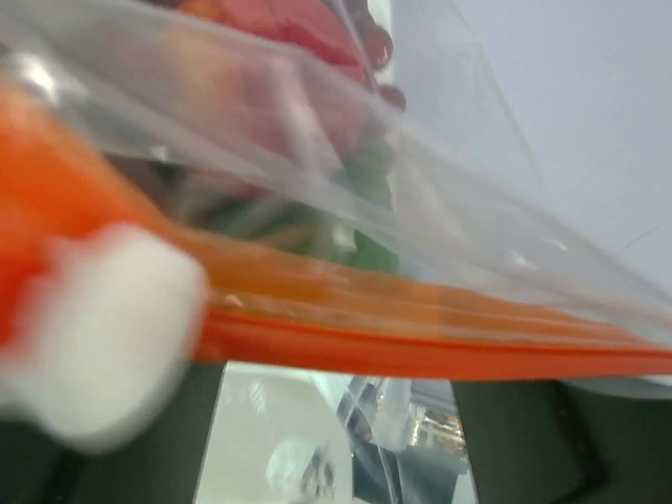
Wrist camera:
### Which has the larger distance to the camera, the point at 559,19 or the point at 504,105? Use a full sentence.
Of the point at 559,19 and the point at 504,105, the more distant from the viewpoint is the point at 504,105.

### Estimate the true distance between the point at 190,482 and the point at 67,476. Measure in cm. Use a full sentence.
The 3D distance between the point at 190,482 and the point at 67,476 comes to 5.2cm.

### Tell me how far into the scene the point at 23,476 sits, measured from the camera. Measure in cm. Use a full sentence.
In camera coordinates, the point at 23,476 has a depth of 5.5cm.

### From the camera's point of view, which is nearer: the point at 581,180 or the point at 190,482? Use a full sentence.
Measured from the camera, the closer of the point at 581,180 and the point at 190,482 is the point at 190,482.

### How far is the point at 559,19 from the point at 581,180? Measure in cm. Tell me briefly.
Straight-line distance, the point at 559,19 to the point at 581,180: 18.6cm.

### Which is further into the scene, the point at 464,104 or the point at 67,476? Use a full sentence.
Out of the point at 464,104 and the point at 67,476, the one further from the camera is the point at 464,104.

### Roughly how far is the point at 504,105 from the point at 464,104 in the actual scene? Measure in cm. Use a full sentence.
Going straight from the point at 504,105 to the point at 464,104 covers 4.6cm.

